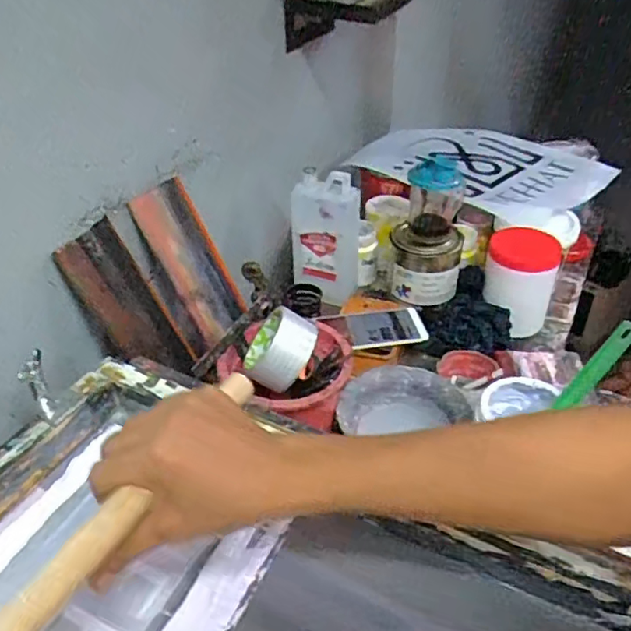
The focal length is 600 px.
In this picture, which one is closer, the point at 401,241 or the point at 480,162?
the point at 401,241

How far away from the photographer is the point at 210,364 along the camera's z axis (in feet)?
2.220

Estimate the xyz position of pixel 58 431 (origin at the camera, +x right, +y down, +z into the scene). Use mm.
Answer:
(-221, 100, 514)

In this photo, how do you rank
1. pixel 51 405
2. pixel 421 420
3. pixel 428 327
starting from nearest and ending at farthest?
1. pixel 51 405
2. pixel 421 420
3. pixel 428 327

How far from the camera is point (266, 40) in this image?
1038mm

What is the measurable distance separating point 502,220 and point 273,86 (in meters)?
0.554

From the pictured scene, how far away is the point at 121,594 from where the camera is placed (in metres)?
0.433

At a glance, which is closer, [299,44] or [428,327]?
[428,327]

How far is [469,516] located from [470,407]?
1.189 feet

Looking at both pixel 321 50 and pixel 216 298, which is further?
pixel 321 50

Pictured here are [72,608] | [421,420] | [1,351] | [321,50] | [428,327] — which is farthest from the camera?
[321,50]

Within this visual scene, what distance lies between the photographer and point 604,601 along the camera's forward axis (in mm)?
403

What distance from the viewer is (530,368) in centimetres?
82.1

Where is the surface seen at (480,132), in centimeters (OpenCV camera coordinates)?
(31.8, -35.3, 115.2)

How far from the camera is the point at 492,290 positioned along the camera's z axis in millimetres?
884

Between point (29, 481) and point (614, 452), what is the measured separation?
44.3 centimetres

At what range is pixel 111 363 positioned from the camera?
0.566 meters

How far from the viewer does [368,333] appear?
827 millimetres

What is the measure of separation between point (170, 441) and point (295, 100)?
39.27 inches

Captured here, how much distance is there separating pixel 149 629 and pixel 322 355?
1.254 ft

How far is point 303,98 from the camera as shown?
1.191 m

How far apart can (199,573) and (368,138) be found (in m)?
1.098

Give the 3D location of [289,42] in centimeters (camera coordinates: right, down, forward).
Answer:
(-4.5, -46.7, 102.0)
